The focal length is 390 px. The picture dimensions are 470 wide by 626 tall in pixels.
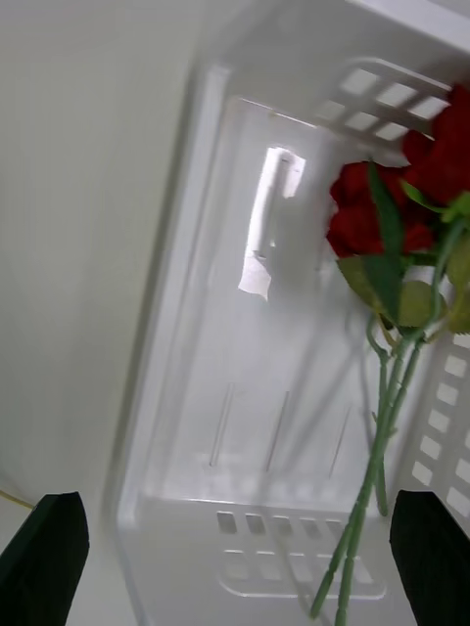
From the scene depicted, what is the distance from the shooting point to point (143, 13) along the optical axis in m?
0.26

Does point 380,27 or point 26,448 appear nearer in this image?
point 380,27

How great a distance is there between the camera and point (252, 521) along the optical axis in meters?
0.32

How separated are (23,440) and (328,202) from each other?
29.5 cm

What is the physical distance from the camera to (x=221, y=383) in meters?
0.31

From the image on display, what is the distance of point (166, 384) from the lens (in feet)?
0.99

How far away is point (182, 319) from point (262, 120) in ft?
0.52

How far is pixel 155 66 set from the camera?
0.866 feet

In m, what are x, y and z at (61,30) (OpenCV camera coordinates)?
(-0.111, -0.186, 0.250)

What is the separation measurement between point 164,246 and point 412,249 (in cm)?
17.0

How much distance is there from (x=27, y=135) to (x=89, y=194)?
5.3 centimetres

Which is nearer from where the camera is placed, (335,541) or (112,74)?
(112,74)

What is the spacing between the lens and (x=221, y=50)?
27.1 centimetres

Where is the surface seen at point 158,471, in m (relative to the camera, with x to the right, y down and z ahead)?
(-0.059, 0.129, 0.313)

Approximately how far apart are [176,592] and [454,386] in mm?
266

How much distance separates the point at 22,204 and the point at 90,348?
11.2 cm

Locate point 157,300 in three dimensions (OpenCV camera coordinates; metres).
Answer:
(-0.055, -0.010, 0.293)

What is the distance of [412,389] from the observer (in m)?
0.34

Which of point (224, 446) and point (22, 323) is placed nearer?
point (22, 323)

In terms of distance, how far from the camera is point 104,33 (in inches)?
10.03

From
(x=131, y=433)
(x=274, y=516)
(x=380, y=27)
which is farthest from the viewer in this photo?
(x=274, y=516)

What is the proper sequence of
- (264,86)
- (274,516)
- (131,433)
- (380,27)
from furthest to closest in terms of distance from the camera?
(274,516), (131,433), (264,86), (380,27)

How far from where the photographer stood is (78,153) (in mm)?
264
